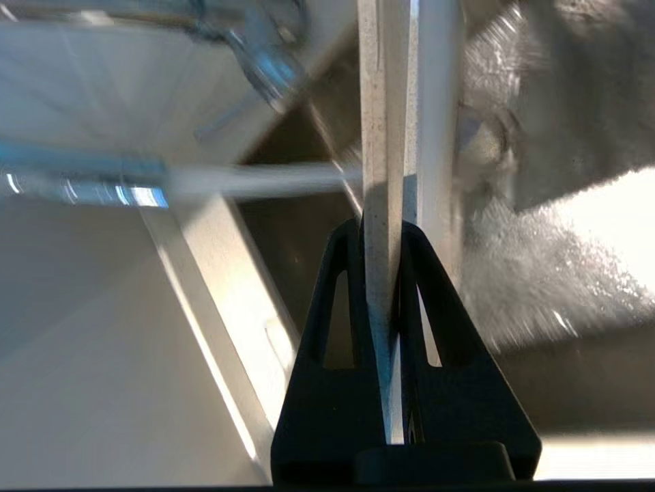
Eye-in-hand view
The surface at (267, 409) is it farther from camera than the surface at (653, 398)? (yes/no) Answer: Yes.
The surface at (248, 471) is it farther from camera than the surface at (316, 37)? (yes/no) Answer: Yes.
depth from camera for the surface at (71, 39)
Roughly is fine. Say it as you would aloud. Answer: Seventeen inches.
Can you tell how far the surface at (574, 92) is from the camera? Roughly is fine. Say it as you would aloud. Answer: Eighteen inches.
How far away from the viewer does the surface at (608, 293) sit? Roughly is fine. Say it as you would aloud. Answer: Nineteen inches.
